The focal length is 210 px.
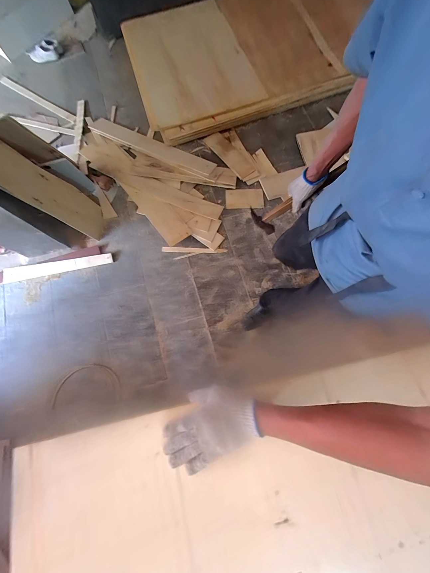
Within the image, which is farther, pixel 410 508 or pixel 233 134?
pixel 233 134

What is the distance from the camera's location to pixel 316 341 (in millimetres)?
1229

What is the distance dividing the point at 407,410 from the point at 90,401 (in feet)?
4.626

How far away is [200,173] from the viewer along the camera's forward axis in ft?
4.745

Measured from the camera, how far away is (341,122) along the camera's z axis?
17.76 inches

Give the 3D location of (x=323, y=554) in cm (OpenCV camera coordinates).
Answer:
(18.4, 45.6, 37.6)

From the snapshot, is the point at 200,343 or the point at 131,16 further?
the point at 131,16

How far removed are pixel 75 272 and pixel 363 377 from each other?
5.123ft

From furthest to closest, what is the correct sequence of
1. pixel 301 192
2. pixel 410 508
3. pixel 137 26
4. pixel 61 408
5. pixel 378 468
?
pixel 137 26 → pixel 61 408 → pixel 301 192 → pixel 410 508 → pixel 378 468

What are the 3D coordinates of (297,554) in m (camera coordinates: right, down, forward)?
(0.141, 0.458, 0.375)

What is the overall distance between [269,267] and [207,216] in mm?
530

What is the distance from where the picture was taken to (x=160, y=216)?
1.401 metres

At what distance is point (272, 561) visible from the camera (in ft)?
1.226

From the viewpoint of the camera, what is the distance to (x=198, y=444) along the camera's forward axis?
39.3 cm

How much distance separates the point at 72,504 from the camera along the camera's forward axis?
0.394m

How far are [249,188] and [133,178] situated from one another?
80.8 centimetres

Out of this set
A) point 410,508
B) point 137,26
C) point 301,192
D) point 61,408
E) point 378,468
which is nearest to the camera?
point 378,468

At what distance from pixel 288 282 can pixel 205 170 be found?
0.942 m

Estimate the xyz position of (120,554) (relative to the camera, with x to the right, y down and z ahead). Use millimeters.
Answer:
(-164, 465, 371)

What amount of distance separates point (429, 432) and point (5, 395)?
1786 millimetres

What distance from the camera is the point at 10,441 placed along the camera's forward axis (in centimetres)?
110.9

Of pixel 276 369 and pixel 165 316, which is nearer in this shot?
pixel 276 369

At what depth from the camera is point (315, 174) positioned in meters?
0.570
